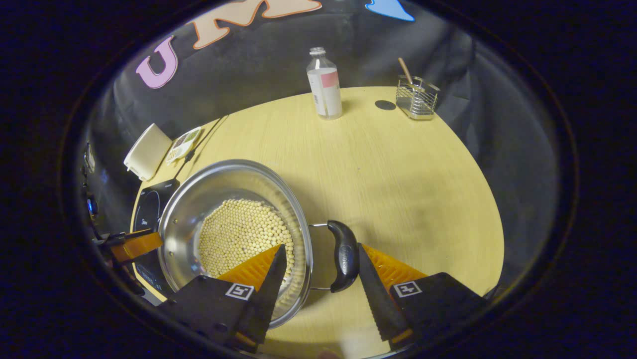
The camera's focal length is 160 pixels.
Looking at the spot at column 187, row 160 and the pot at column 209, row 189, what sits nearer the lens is the pot at column 209, row 189.
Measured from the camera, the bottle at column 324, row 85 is 26.2 centimetres away.
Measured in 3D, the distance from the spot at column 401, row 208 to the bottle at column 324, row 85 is 29.5 centimetres.
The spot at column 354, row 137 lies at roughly 30.8 centimetres from the camera.
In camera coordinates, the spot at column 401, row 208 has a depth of 21.7 centimetres.
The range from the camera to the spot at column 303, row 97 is 43.5 centimetres.
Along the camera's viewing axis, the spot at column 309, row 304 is 15.9 centimetres out.
